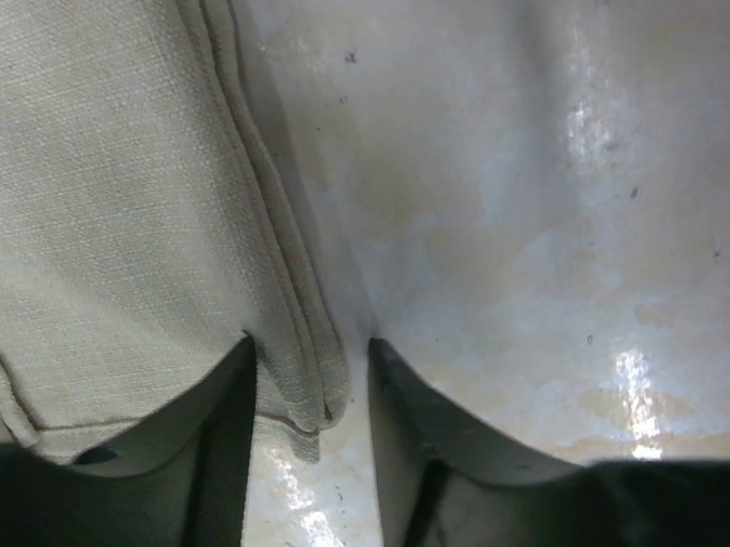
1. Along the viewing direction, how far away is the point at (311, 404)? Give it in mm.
Around 154 millimetres.
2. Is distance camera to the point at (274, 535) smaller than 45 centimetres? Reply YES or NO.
YES
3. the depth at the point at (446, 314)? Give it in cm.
About 14.7 centimetres from the camera.
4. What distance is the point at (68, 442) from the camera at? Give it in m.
0.165 metres.
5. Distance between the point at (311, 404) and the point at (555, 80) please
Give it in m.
0.102 metres or so.
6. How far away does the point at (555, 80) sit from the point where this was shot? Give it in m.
Maybe 0.121 metres.
